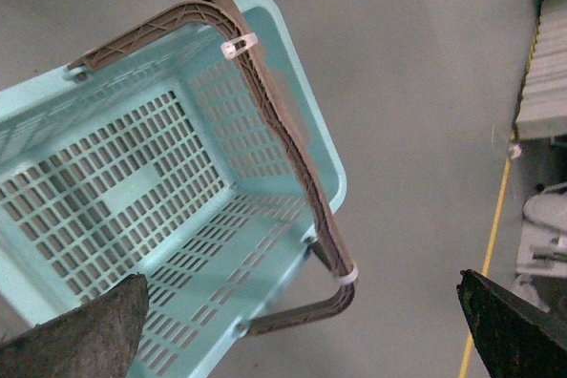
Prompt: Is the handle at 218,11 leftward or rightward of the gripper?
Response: left

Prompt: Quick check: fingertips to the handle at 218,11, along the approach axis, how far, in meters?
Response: 0.189 meters

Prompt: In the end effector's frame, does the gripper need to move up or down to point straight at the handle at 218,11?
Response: up

